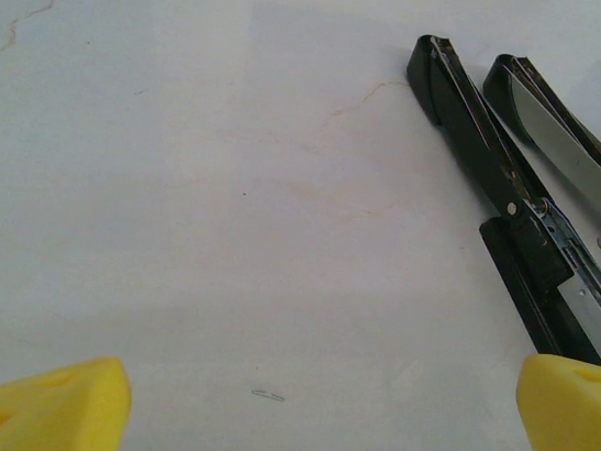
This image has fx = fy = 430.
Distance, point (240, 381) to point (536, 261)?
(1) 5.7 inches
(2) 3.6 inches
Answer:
(1) 5.7 inches
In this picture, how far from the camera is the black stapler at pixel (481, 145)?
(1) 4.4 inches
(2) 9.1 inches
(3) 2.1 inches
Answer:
(2) 9.1 inches
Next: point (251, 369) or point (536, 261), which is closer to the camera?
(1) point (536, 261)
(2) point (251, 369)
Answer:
(2) point (251, 369)
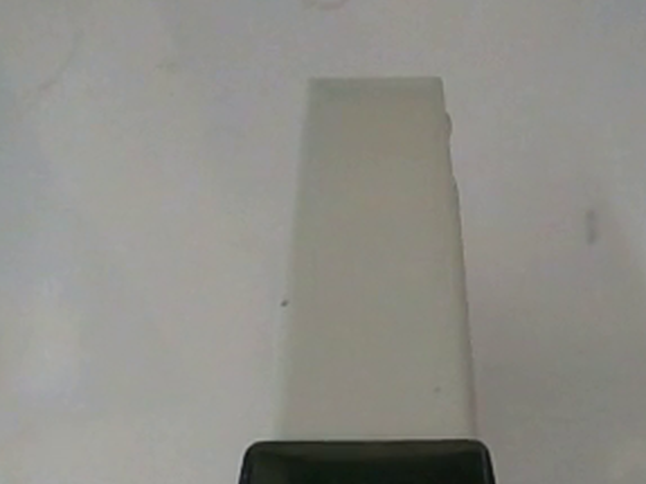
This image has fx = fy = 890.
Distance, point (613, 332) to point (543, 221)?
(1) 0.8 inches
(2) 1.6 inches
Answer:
(2) 1.6 inches
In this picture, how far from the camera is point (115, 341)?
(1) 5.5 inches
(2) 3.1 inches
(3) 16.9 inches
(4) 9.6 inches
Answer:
(4) 9.6 inches
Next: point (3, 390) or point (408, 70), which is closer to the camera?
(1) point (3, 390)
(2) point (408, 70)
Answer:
(1) point (3, 390)
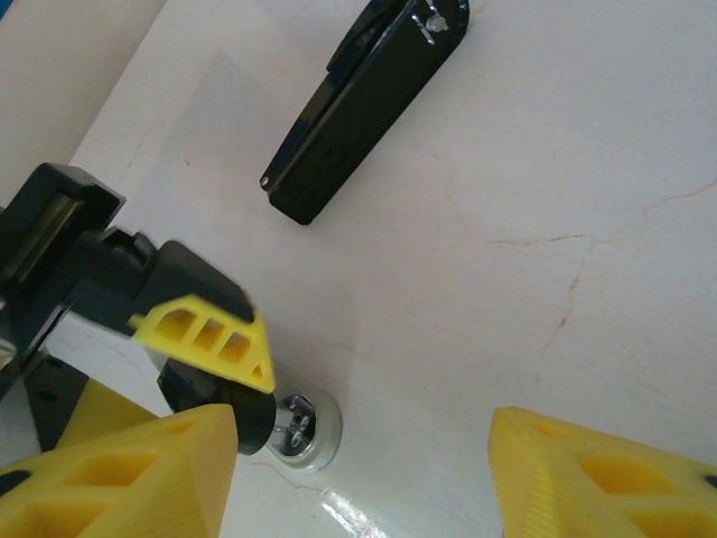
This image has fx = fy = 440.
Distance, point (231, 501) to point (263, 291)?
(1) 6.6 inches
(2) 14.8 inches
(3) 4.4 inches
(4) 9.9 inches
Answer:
(3) 4.4 inches
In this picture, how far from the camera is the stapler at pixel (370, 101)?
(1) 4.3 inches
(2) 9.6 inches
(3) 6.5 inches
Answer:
(2) 9.6 inches
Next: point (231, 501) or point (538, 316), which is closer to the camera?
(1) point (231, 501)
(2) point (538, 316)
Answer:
(2) point (538, 316)
